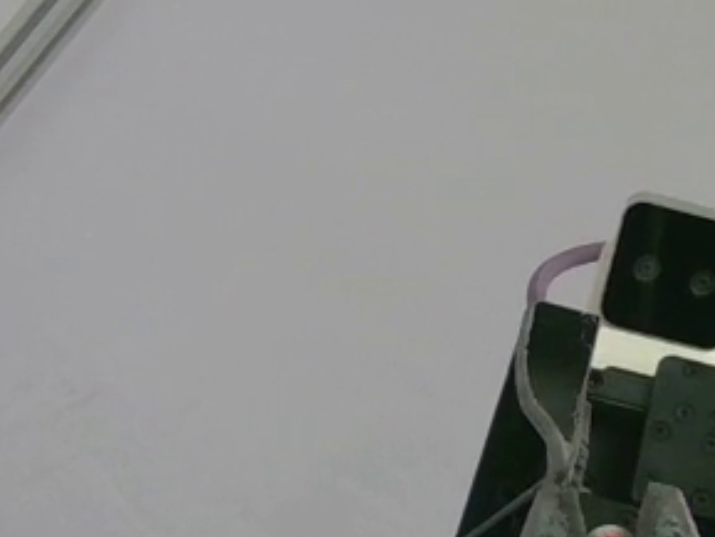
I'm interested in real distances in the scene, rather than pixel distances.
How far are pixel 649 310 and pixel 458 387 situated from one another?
507 millimetres

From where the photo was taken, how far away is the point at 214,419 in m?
0.880

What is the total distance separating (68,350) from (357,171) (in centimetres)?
27.1

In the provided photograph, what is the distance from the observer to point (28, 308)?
94.5cm

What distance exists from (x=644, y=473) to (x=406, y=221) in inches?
23.33

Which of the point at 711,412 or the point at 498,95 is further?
the point at 498,95

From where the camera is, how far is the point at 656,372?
0.966 feet

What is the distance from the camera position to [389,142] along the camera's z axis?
2.883 ft

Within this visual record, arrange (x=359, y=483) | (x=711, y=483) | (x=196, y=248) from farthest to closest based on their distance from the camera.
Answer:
(x=196, y=248) > (x=359, y=483) > (x=711, y=483)

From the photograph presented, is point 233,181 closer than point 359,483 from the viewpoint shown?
No

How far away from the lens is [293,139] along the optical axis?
35.58 inches

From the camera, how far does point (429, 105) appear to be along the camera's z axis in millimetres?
874

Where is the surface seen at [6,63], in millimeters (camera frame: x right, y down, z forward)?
(-270, -160, 973)

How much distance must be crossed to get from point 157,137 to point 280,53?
0.396 feet

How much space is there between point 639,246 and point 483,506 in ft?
0.337

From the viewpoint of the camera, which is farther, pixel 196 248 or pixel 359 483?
pixel 196 248

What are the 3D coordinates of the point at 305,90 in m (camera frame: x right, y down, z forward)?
(-0.035, -0.140, 0.909)

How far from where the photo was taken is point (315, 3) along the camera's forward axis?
3.019 feet

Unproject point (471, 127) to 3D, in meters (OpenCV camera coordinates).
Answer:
(0.092, -0.110, 0.860)

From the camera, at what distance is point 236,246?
0.901m

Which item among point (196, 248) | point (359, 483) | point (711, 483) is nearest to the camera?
point (711, 483)

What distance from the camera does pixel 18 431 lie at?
927 millimetres
